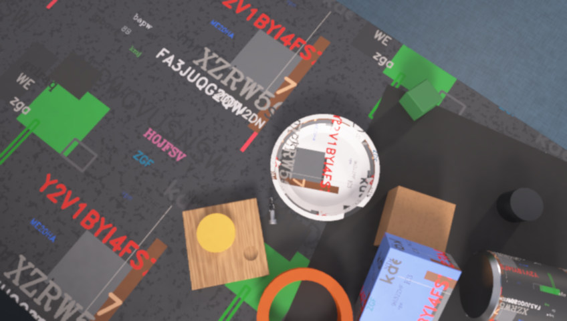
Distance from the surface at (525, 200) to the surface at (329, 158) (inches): 8.8
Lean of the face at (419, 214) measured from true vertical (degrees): 90
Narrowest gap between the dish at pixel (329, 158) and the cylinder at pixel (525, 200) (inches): 5.8
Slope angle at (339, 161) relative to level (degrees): 0
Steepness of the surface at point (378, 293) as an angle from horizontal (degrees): 27
